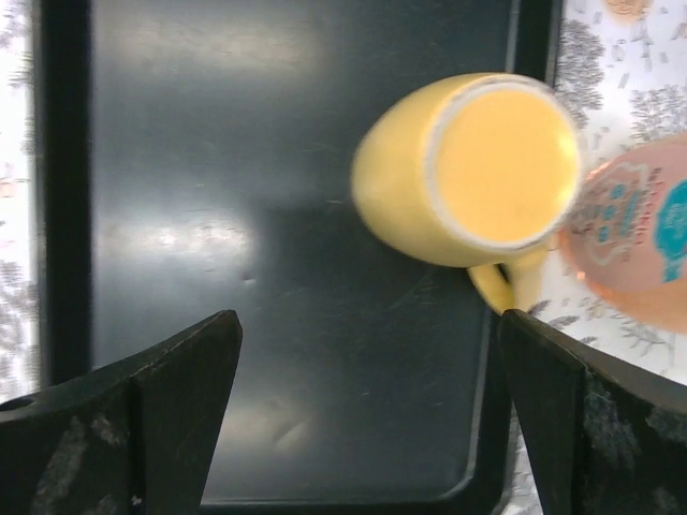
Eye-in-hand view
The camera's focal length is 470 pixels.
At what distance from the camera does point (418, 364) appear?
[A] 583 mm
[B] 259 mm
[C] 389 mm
B
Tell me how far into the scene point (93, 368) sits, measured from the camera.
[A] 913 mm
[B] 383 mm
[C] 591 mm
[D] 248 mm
D
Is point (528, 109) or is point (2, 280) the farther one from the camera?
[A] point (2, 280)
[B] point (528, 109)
A
